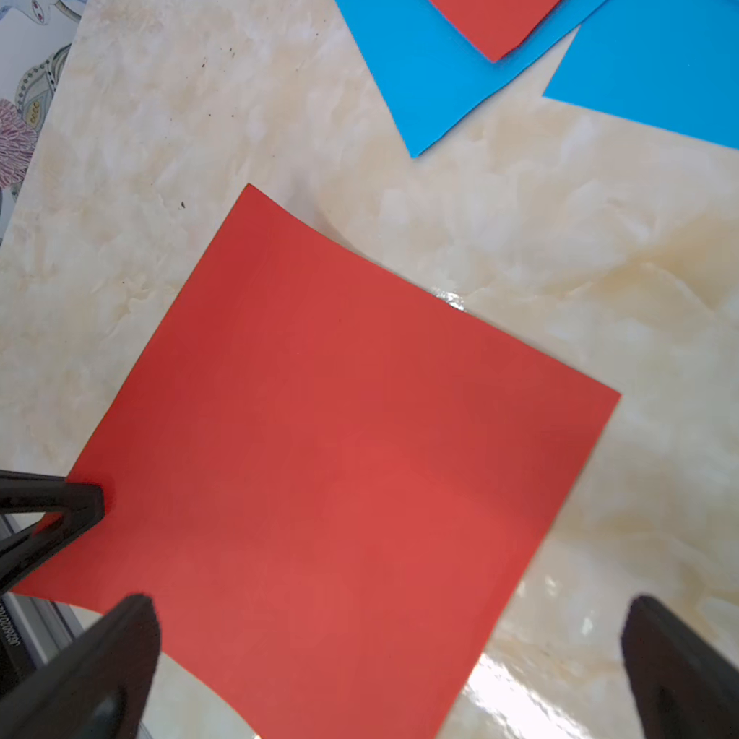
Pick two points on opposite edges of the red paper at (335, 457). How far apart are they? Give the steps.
True span ≈ 18.9 cm
Edges: (208, 684), (428, 294)
Apparent span = sqrt((428 - 208)^2 + (684 - 294)^2) = 448 px
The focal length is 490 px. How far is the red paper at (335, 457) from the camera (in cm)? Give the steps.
Depth = focal length * true span / apparent span = 490 * 18.9 / 448 = 20.7 cm
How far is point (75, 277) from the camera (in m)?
0.386
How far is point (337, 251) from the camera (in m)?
0.230
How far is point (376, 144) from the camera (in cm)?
24.1
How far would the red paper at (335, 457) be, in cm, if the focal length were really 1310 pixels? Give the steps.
Depth = focal length * true span / apparent span = 1310 * 18.9 / 448 = 55.3 cm
